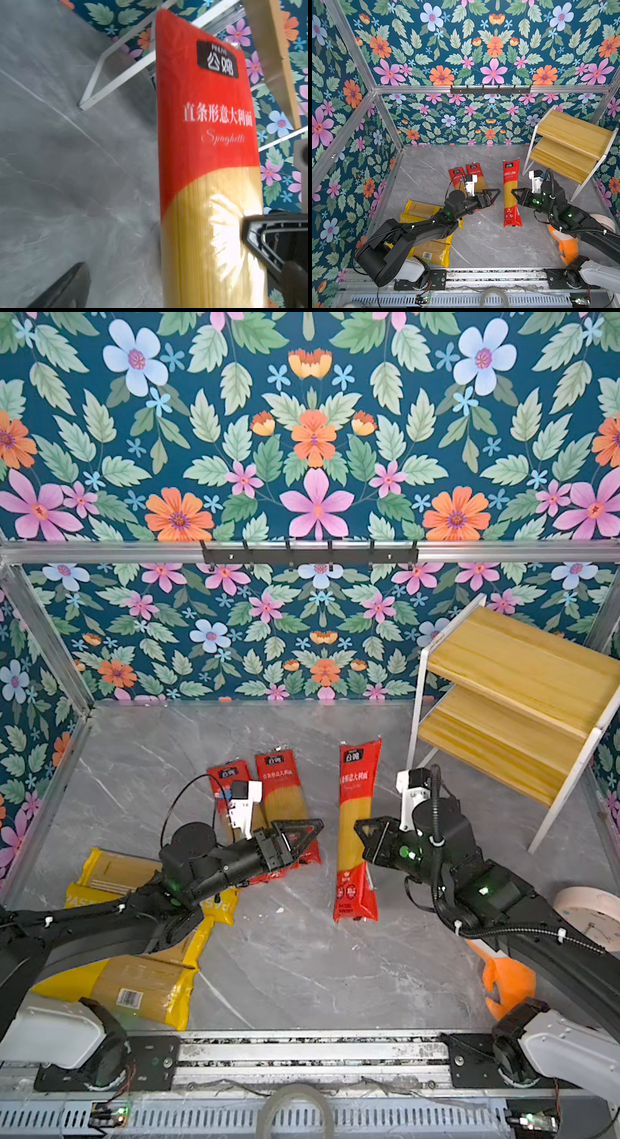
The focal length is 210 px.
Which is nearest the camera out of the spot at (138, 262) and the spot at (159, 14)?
spot at (159, 14)
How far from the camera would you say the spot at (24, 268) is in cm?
22.2
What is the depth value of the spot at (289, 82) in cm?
32.0
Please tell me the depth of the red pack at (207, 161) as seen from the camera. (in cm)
13.8
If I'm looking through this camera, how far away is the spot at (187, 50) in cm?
14.7
